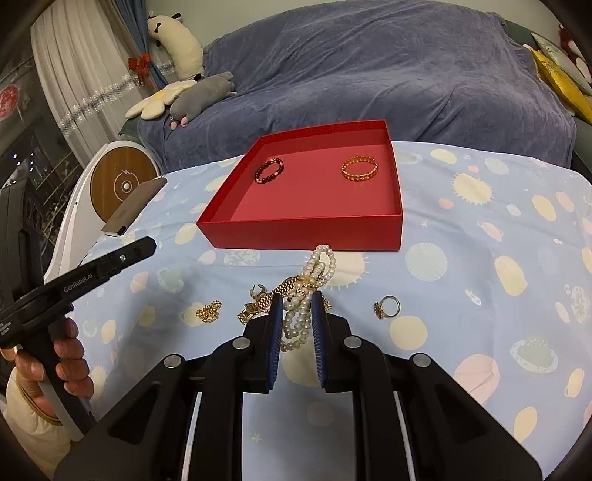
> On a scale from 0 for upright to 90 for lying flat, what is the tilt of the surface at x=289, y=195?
89 deg
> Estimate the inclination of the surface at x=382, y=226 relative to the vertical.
0 deg
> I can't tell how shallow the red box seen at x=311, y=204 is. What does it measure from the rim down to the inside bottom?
1.9 inches
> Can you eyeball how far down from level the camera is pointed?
46 deg
